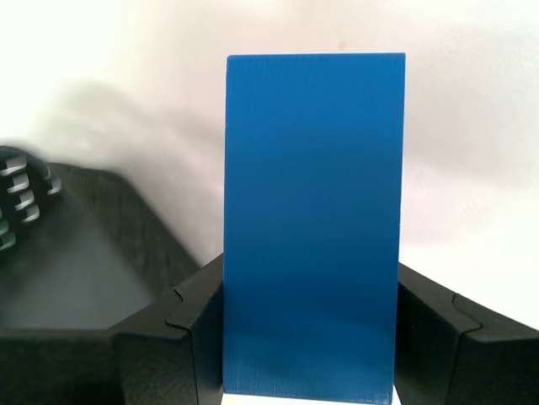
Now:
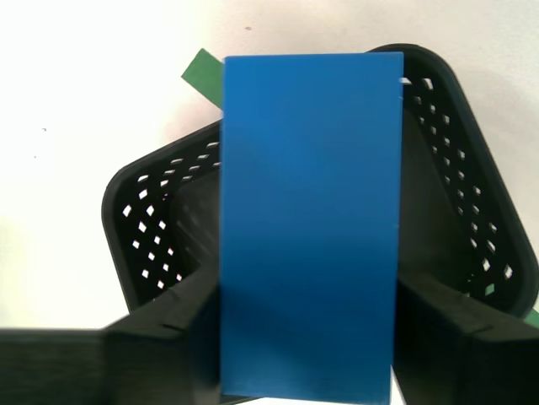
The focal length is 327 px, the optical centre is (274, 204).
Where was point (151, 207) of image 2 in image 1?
out of view
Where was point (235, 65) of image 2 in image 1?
moved
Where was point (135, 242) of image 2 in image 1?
out of view
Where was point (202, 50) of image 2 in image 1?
out of view
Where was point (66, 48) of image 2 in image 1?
out of view
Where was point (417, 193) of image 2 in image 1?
[159, 260]
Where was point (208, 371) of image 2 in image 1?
on the gripper
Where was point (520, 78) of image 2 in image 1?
[212, 110]
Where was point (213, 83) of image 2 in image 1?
out of view
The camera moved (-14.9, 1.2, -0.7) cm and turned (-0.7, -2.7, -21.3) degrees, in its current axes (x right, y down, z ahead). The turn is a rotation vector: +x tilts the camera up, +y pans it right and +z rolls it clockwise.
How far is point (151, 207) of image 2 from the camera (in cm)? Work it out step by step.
In image 1: out of view, so can't triangulate
Depth ≈ 20.3 cm
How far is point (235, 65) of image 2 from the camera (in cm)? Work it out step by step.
In image 1: it moved, so can't triangulate
Depth ≈ 7.6 cm
